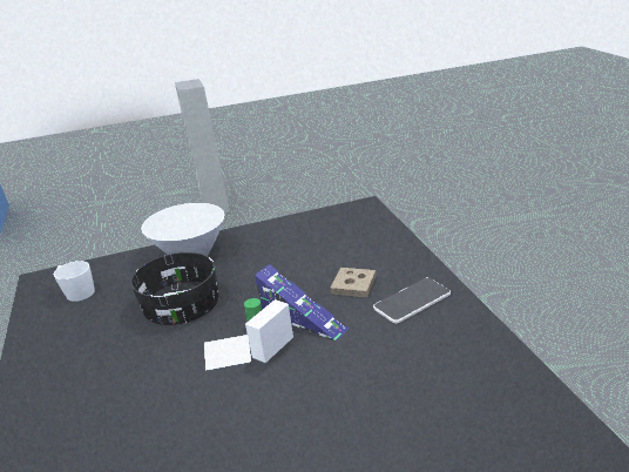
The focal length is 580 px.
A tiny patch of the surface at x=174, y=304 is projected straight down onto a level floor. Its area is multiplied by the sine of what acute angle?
4°
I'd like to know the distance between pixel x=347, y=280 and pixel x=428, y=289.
0.176 m
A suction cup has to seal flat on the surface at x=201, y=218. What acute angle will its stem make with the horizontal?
30°
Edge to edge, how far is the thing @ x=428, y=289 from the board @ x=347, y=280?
0.036 m
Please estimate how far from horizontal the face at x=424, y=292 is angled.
0°
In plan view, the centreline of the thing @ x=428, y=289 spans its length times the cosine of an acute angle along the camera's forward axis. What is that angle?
59°
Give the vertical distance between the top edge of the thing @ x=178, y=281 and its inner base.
0.072 m
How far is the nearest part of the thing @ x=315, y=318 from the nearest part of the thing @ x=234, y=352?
0.082 m
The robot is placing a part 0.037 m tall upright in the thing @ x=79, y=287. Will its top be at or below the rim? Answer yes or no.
yes
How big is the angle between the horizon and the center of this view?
28°
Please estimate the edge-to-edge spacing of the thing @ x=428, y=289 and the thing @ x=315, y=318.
0.074 m
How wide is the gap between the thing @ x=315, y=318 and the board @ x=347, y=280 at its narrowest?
0.080 m
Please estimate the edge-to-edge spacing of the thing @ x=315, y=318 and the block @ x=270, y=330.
0.030 m
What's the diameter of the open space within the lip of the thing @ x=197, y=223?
0.188 m
